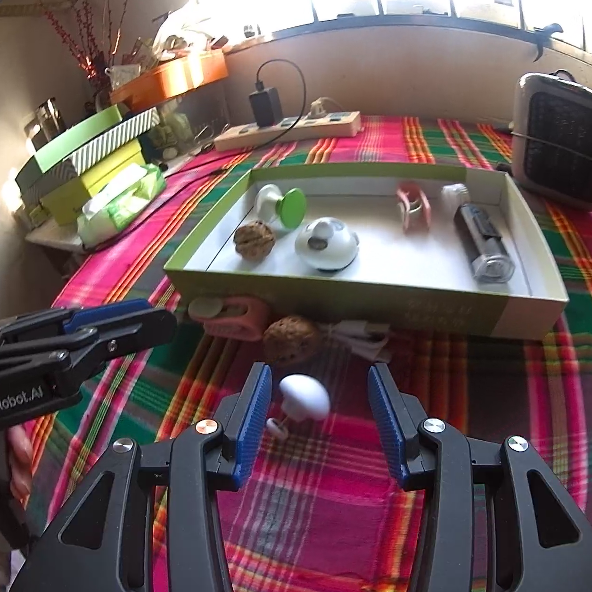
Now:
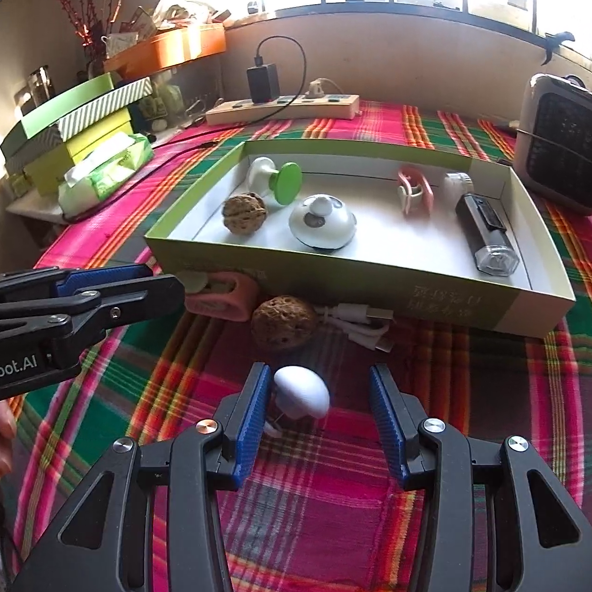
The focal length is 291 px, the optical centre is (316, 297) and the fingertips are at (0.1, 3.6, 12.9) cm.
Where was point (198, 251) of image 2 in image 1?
[212, 279]
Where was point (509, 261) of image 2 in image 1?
[506, 268]
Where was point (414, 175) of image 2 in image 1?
[412, 191]
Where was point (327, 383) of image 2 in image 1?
[330, 390]
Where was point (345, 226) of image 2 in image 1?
[347, 247]
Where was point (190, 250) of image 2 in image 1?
[205, 279]
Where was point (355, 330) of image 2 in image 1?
[357, 344]
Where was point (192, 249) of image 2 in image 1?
[206, 278]
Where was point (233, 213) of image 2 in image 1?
[243, 241]
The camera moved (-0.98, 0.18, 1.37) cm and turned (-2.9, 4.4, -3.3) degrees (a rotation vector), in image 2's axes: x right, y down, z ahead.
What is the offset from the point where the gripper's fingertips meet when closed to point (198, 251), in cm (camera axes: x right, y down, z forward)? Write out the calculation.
Match in image 1: (212, 279)
Lens distortion: too large to triangulate
Depth ≈ 14.3 cm
Right of the camera ≈ -6.3 cm
Down from the camera ≈ -2.5 cm
Offset = (right, down, depth) − fingertips = (-6.3, -2.5, 14.3) − (0.1, 3.6, 12.9) = (-6.4, -6.1, 1.4) cm
Between the fingers? no
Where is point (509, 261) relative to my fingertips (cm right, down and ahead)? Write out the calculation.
Match in image 1: (506, 268)
Lens distortion: too large to triangulate
Depth ≈ 14.4 cm
Right of the camera ≈ 11.4 cm
Down from the camera ≈ -2.1 cm
Offset = (right, down, depth) − fingertips = (11.4, -2.1, 14.4) − (0.1, 3.6, 12.9) = (11.3, -5.7, 1.5) cm
Between the fingers? no
